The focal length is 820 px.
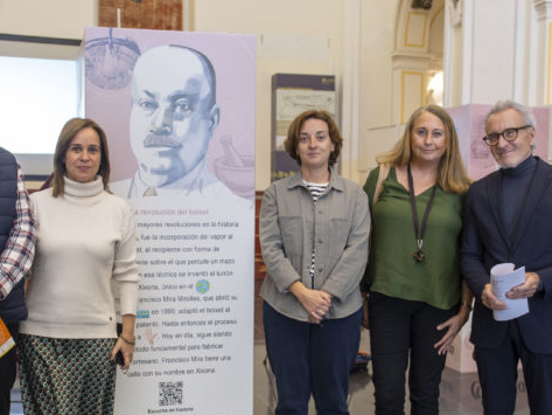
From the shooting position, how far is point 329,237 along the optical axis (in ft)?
9.69

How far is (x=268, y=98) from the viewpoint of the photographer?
13470 mm

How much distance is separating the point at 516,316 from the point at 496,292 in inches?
3.9

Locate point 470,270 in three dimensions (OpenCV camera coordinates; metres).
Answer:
(0.68, 0.22, 2.91)

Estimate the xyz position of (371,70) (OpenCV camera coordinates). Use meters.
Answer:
(1.51, -2.16, 13.38)

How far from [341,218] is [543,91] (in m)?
6.47

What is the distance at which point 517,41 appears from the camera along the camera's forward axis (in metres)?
8.82

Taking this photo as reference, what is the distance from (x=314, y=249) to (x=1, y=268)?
1107mm

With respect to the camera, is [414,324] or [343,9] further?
[343,9]

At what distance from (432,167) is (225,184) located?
0.78 m

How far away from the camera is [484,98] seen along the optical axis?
29.1ft

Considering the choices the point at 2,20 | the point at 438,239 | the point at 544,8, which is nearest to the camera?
the point at 438,239

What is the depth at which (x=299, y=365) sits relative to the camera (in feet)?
9.94

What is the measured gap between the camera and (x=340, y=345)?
2997 millimetres

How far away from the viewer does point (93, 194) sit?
2.74m

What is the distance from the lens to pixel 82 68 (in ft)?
10.3

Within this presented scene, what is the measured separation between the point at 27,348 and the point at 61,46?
6.71 m

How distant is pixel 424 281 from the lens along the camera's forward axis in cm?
300

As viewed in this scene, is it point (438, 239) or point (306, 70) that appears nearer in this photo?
point (438, 239)

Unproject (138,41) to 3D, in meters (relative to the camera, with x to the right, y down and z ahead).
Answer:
(-0.51, -0.61, 3.07)

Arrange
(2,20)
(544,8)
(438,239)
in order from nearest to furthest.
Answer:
(438,239), (544,8), (2,20)

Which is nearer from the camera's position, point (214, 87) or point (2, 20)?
point (214, 87)

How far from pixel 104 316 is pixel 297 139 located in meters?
0.94
